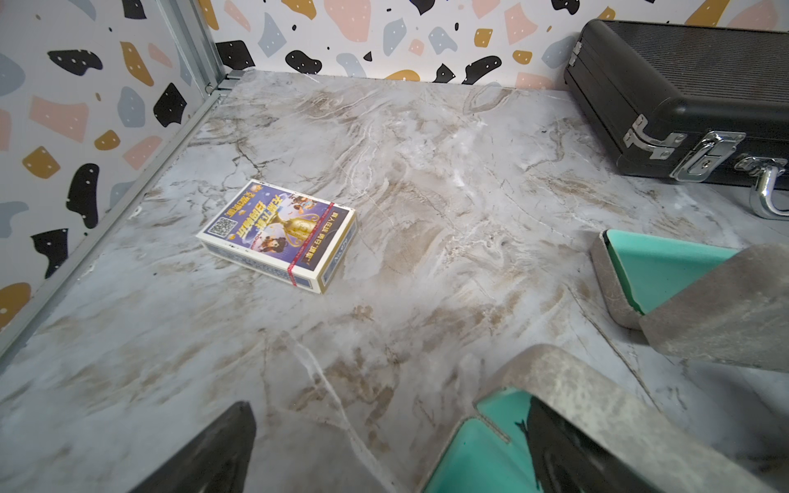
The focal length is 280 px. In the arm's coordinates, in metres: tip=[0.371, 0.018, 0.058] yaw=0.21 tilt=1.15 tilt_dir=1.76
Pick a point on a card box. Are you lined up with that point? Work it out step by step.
Card box: pixel (277, 234)
Going straight down, the gripper lands at: (385, 438)
Error right in the image ≈ -0.073 m
Error up in the image ≈ 0.104 m
Image right, in the arm's axes = (cos(yaw), sin(yaw)) = (cos(0.21), sin(0.21)) = (0.978, 0.208)
Image up, in the arm's axes = (-sin(yaw), cos(yaw)) = (-0.208, 0.978)
Move = error right * image right + error up * image up = -0.073 * (0.978, 0.208) + 0.104 * (-0.208, 0.978) = (-0.093, 0.087) m
Goal = tip + move = (0.371, 0.018) + (-0.093, 0.087) = (0.278, 0.105) m
Length of the move = sqrt((-0.093)^2 + 0.087^2) = 0.127 m
Lined up (within 0.02 m)? 0.127 >= 0.02, so no
